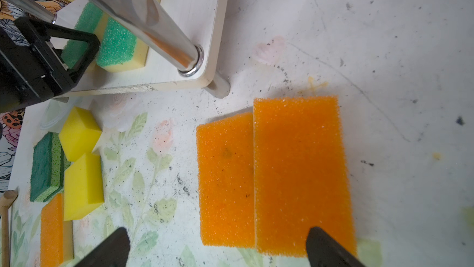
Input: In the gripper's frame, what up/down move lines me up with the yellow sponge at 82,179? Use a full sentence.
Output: The TCP, moving up or down in gripper coordinates to center on the yellow sponge at 82,179, needs to go 11.2 cm down.
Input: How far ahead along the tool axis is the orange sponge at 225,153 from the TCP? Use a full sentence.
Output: Projected onto the approach axis, the distance from the fingertips to the orange sponge at 225,153 comes to 9.5 cm.
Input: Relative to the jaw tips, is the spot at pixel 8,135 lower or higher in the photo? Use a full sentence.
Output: In the photo, the spot at pixel 8,135 appears higher than the jaw tips.
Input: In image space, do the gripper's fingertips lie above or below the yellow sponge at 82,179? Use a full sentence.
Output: In the image, the gripper's fingertips are below the yellow sponge at 82,179.
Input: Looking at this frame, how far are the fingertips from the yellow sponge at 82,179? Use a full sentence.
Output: The distance separating the yellow sponge at 82,179 from the fingertips is 30.5 cm.
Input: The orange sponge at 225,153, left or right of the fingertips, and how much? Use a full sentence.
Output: Measured sideways from the fingers, the position of the orange sponge at 225,153 is 1.0 cm right.
